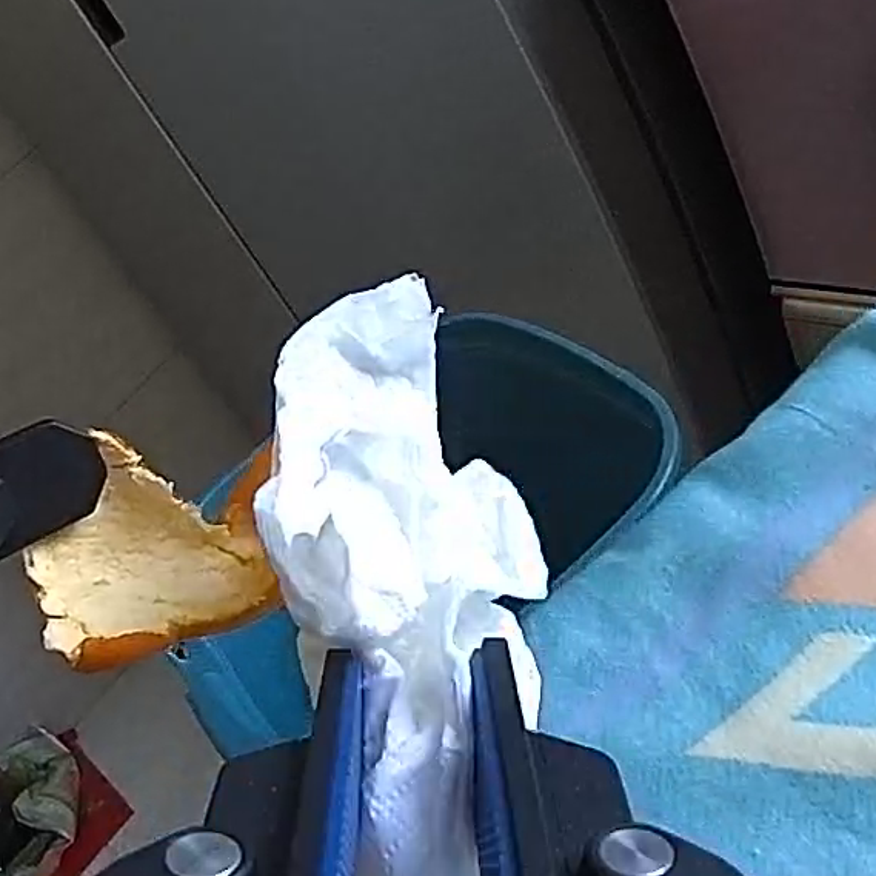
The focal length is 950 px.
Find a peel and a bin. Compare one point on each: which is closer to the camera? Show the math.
Peel: pixel (137, 573), depth ≈ 17.8 cm
Bin: pixel (556, 425), depth ≈ 41.7 cm
Compare the depths: 17.8 < 41.7
Closer to the camera: peel
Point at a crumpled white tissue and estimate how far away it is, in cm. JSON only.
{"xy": [387, 488], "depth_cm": 12.4}
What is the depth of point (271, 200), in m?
0.92
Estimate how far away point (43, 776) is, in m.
1.34
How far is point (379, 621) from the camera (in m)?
0.11
